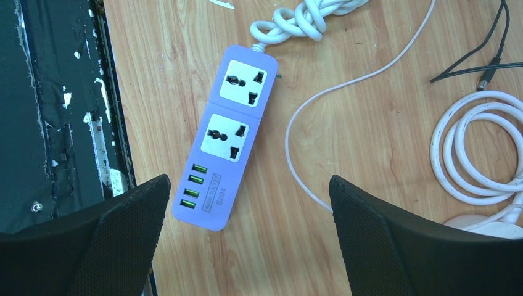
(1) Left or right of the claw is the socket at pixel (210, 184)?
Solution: Left
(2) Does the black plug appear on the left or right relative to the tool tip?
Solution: Right
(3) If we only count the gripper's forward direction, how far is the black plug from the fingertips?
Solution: 14.5 cm
